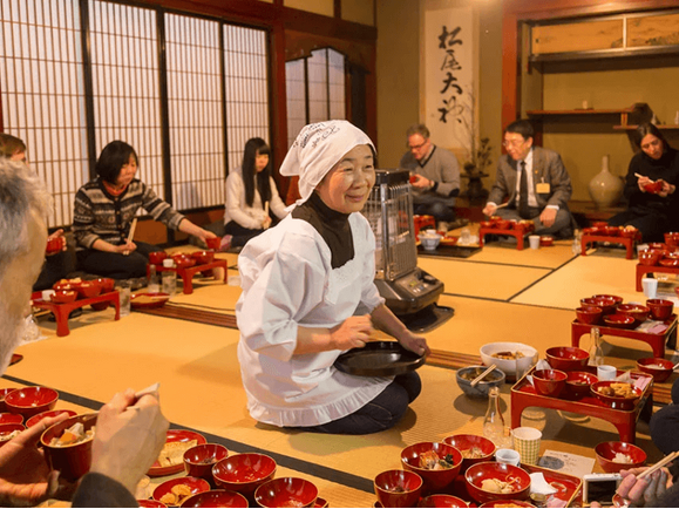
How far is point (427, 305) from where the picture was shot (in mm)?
4255

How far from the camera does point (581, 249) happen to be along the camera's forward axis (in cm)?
625

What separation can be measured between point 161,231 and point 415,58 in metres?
4.28

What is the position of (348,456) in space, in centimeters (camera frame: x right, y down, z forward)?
(3, 69, 255)

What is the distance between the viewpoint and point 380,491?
77.8 inches

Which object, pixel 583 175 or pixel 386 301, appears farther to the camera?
pixel 583 175

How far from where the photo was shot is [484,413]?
2.94 meters

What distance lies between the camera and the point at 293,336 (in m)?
2.53

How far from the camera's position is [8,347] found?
1234mm

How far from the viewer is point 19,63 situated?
5.71 m

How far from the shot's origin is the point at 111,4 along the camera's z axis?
6390 millimetres

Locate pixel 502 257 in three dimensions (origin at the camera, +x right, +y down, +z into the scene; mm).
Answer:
(1346, 24, 6137)

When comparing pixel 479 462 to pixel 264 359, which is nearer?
pixel 479 462

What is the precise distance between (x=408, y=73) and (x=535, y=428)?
7.51m

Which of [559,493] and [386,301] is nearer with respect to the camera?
[559,493]

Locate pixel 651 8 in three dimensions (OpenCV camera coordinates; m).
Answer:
(3.19, -2.51, 7.58)

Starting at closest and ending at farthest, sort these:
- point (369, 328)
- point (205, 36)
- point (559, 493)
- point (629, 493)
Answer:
point (629, 493)
point (559, 493)
point (369, 328)
point (205, 36)

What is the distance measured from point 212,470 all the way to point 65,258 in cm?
316

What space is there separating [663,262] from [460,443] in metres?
2.99

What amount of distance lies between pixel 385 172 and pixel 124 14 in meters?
3.77

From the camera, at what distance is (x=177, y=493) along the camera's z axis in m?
2.14

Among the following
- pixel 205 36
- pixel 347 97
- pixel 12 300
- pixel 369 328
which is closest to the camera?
pixel 12 300

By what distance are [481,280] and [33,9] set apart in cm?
398
